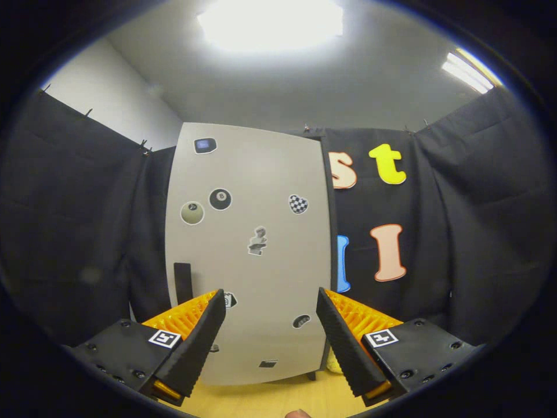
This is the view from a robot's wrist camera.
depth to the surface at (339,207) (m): 0.89
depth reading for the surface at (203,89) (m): 1.76
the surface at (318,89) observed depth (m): 1.73
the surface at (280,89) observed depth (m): 1.79
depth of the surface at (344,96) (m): 1.75
